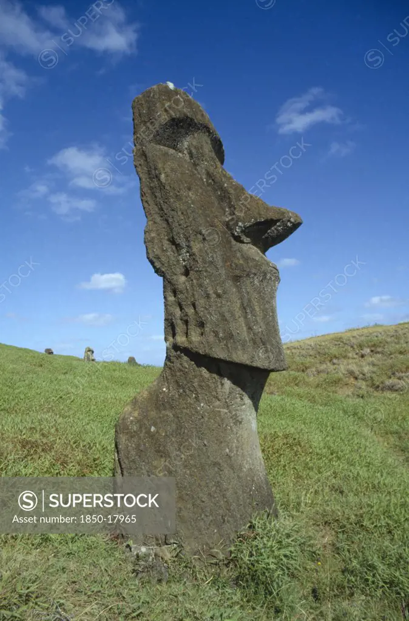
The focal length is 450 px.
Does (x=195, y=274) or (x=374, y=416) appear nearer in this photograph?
(x=195, y=274)

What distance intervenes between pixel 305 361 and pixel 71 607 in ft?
60.9

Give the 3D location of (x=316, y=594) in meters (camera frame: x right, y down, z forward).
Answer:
(1.08, 2.75, 4.35)

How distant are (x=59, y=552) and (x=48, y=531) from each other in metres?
0.44

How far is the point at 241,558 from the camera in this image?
4.34m

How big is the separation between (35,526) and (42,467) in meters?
1.06

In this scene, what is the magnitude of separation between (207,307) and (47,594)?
9.18ft

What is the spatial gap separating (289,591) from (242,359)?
218cm

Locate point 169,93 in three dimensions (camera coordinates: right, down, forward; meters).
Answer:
(-0.41, -2.53, 5.23)

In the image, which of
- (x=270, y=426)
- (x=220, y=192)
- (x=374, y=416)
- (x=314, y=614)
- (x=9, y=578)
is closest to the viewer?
(x=9, y=578)

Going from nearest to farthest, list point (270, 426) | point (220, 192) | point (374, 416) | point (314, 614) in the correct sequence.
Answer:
point (314, 614), point (220, 192), point (270, 426), point (374, 416)

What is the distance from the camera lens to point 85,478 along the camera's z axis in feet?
18.2

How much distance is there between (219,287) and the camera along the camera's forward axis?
461cm

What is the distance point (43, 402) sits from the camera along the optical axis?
347 inches

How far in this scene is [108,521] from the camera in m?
4.93

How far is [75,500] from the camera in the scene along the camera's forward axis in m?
5.20

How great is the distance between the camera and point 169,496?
4664 millimetres

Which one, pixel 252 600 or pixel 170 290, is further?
pixel 170 290

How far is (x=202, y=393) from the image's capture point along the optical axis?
15.4ft

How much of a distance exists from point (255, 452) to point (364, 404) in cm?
964

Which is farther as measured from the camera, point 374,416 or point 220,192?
point 374,416

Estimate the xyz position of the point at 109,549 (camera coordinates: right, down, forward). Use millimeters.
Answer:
(-962, 2418, 4547)

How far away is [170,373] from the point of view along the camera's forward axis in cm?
487
